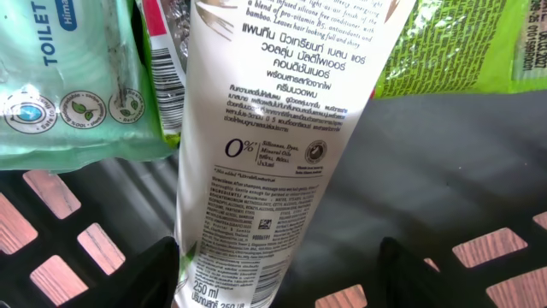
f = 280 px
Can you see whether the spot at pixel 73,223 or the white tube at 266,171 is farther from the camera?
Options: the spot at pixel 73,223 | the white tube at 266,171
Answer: the spot at pixel 73,223
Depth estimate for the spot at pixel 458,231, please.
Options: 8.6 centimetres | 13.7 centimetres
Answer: 13.7 centimetres
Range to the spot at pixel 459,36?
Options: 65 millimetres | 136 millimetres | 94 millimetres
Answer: 94 millimetres
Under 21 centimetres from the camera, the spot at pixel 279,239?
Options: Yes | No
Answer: Yes
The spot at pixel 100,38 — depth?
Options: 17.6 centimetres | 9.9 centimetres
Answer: 9.9 centimetres
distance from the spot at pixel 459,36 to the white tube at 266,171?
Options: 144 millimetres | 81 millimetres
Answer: 81 millimetres
